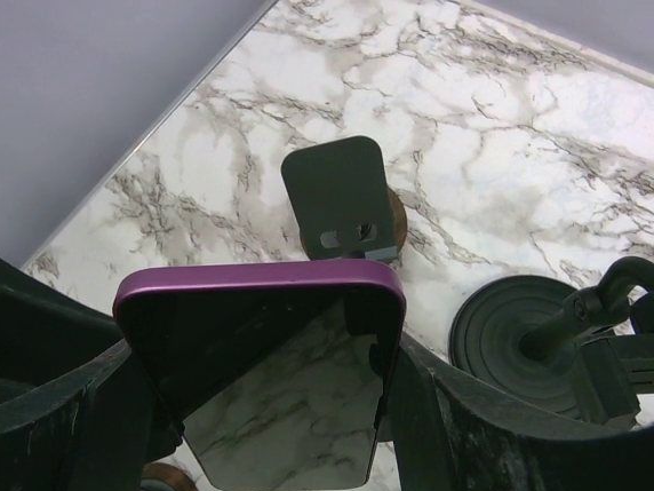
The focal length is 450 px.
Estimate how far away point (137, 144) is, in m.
0.51
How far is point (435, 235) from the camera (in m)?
0.38
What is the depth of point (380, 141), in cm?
41.6
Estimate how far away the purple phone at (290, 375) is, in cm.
12.7
